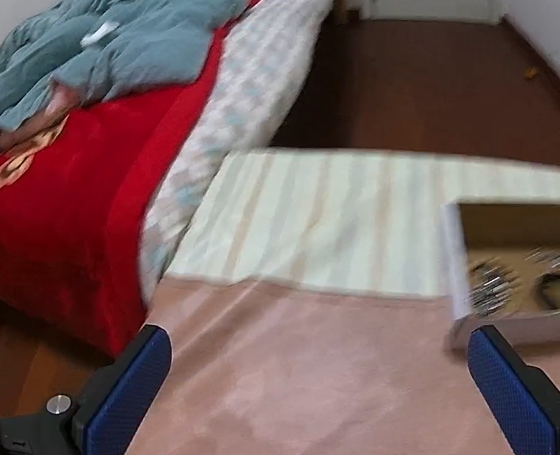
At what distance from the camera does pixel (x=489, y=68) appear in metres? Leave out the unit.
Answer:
1.442
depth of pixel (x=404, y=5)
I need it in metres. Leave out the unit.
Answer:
1.910
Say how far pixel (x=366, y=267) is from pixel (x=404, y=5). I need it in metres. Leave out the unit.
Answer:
2.238
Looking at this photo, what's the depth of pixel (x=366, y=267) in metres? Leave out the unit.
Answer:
0.363
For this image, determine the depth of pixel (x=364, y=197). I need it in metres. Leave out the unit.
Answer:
0.421
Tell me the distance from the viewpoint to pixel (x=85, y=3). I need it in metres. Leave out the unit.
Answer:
0.849
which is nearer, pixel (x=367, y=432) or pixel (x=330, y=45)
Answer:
pixel (x=367, y=432)
